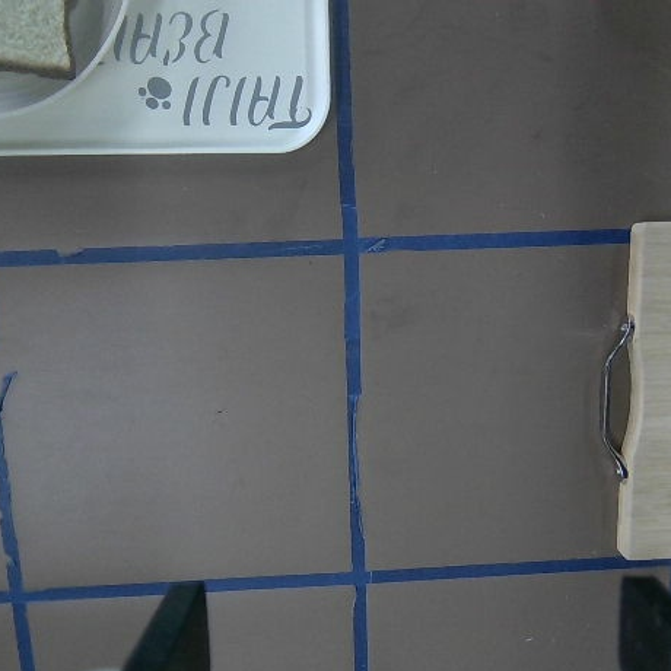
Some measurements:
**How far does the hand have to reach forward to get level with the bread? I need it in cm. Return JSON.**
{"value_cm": 23.5}

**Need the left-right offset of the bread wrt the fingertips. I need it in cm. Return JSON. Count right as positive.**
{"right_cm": -21.0}

